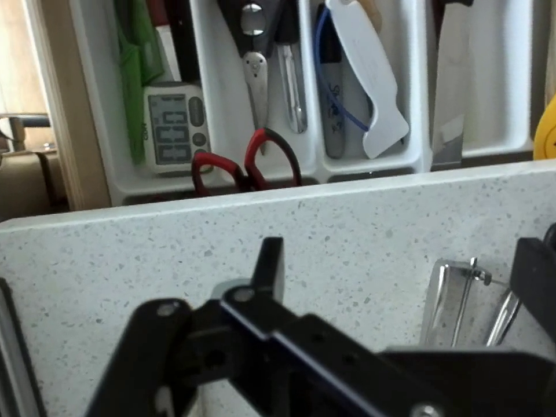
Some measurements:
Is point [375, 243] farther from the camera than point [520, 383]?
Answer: Yes.
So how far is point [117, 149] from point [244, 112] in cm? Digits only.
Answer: 11.9
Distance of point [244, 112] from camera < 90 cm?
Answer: Yes.
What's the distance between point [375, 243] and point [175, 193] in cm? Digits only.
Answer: 19.8
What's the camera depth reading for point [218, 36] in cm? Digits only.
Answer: 39.5
